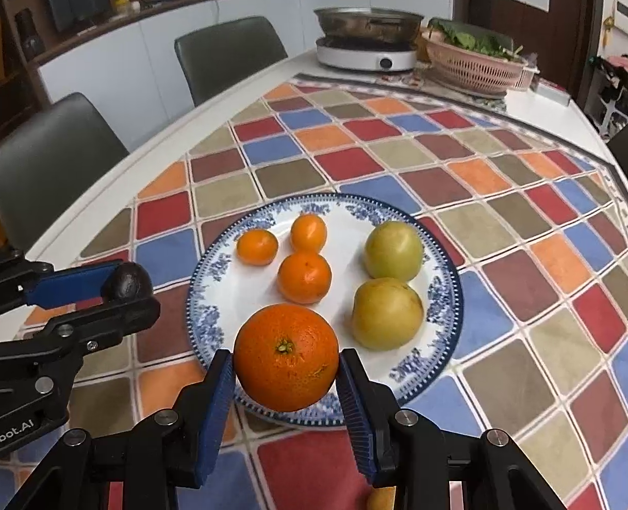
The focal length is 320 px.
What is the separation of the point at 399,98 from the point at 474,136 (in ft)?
0.558

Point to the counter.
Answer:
(554,371)

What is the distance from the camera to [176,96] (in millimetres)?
1004

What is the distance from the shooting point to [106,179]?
0.403m

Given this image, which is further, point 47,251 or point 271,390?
point 47,251

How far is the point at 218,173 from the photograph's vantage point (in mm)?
380

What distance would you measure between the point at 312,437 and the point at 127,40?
1.147 meters

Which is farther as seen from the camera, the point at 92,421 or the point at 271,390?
the point at 92,421

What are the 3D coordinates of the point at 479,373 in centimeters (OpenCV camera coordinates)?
(12.4, 8.4, 20.0)

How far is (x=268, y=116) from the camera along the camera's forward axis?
1.589ft

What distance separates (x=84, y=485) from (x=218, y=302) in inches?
7.99

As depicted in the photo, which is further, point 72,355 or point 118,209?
point 118,209

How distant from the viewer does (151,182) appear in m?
0.380

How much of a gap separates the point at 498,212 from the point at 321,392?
309mm

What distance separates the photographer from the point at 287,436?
0.589 feet

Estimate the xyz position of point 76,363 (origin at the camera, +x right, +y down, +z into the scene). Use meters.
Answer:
(-0.085, 0.038, 0.086)

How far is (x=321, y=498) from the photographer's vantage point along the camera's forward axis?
151mm

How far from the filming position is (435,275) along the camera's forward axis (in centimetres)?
24.6

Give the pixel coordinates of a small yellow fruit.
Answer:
(380, 505)
